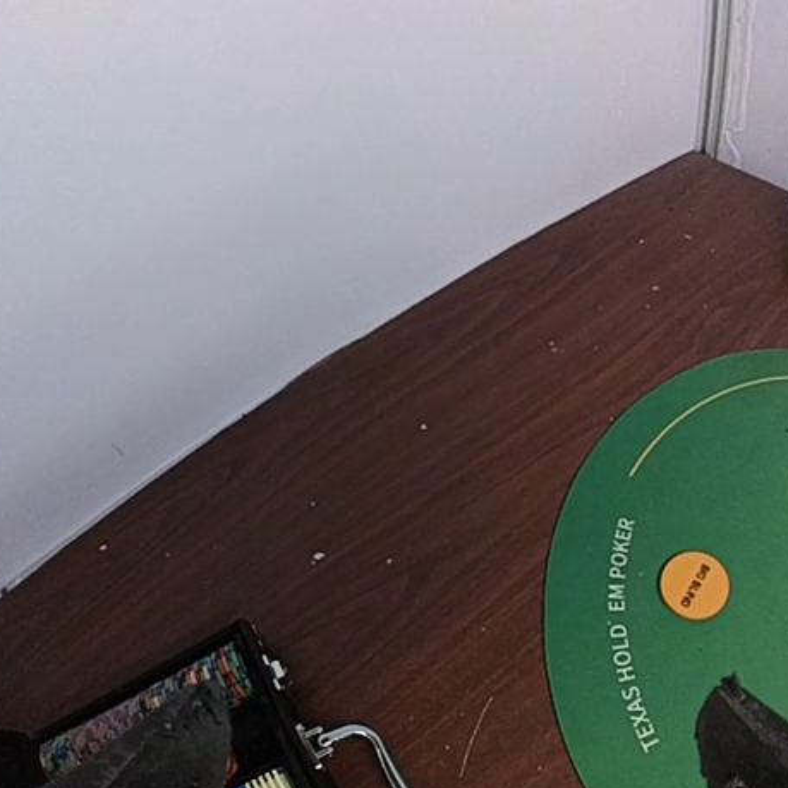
Operator: Turned a quarter turn counterclockwise, would the orange round button at (694, 584) sit above the metal handle in the picture?
Robot: Yes.
Operator: If the metal handle tows the orange round button at (694, 584) behind it, which way is the pair heading in the image, right or left?
Robot: Left.
